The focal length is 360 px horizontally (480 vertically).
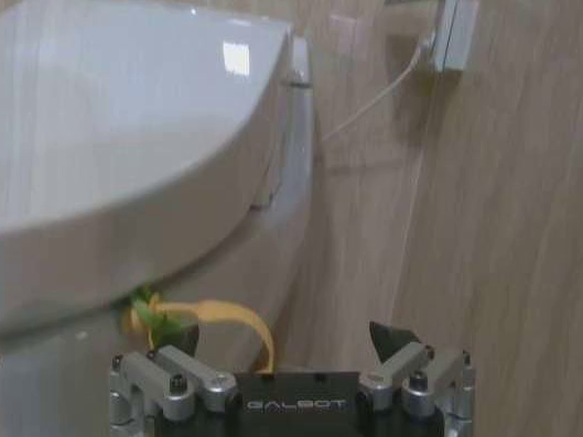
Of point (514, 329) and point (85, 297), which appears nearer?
point (85, 297)

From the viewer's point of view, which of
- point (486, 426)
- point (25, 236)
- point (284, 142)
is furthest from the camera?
point (284, 142)

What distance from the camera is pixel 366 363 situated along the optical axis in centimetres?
80.9

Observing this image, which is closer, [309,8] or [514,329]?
[514,329]

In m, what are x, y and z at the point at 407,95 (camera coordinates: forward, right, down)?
(0.772, 0.242, -0.196)

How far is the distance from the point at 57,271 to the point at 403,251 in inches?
27.65

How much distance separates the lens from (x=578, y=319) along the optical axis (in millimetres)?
303

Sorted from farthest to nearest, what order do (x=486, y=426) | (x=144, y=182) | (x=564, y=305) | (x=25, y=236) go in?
(x=486, y=426)
(x=564, y=305)
(x=144, y=182)
(x=25, y=236)

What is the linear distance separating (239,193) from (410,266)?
497mm

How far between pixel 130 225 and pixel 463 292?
446mm

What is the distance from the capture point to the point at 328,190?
785mm

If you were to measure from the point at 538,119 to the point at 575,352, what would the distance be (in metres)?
0.194

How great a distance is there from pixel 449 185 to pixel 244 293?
40.1 cm

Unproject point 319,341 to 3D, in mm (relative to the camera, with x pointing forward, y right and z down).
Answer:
(814, 61, 209)

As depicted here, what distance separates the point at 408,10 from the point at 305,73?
29.8 cm

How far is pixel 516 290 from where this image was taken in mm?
388

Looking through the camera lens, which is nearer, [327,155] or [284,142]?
[284,142]

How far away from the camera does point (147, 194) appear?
21.1cm

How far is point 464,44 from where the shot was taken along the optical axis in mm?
615

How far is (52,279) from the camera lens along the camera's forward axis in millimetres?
168

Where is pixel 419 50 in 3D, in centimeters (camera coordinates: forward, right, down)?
(68.2, 23.6, -23.6)

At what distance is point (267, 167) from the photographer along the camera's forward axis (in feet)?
1.407

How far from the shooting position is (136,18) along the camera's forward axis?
433 mm
